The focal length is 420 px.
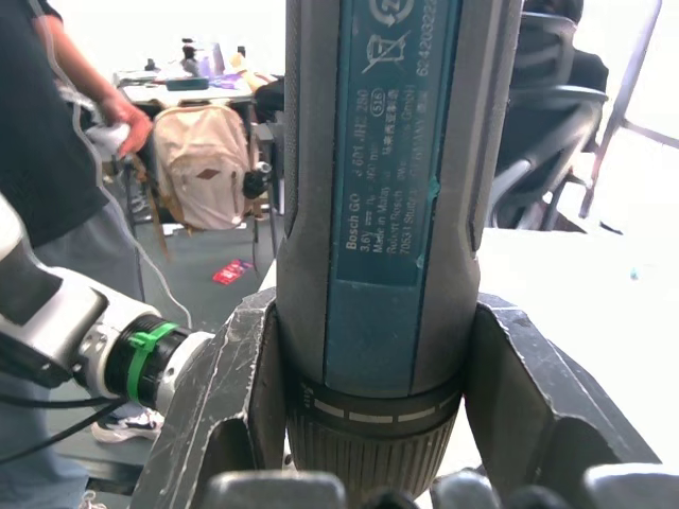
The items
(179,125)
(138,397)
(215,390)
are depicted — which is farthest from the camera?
(179,125)

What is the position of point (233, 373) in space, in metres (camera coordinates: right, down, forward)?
(-0.016, 0.018, 0.061)

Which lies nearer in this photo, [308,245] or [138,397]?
[308,245]

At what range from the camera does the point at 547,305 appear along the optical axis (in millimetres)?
474

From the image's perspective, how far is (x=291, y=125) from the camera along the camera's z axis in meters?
0.063

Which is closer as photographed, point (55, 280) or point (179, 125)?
point (55, 280)

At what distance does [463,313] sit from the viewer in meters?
0.071

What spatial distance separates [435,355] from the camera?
0.071 m

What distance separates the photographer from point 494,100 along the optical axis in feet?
0.199

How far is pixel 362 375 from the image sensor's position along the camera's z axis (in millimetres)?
70

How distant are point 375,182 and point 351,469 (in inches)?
2.16

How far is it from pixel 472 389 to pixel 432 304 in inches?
0.94

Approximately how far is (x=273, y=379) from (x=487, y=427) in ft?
0.126

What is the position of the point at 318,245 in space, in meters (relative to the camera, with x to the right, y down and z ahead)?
(-0.003, -0.001, 0.064)

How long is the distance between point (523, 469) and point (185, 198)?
136.6cm

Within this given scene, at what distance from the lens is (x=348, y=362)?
7.0cm

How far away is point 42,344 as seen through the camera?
0.823 ft

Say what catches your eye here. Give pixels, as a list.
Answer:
- person (42,139)
